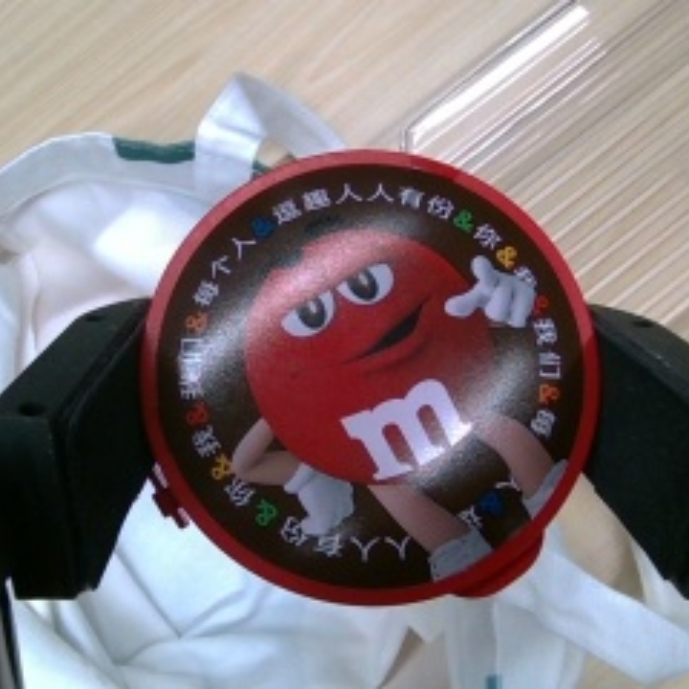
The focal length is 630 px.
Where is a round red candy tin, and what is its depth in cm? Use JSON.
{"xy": [368, 343], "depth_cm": 8.9}
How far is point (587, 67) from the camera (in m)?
0.308
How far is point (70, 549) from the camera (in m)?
0.073
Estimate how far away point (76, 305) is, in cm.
29.8
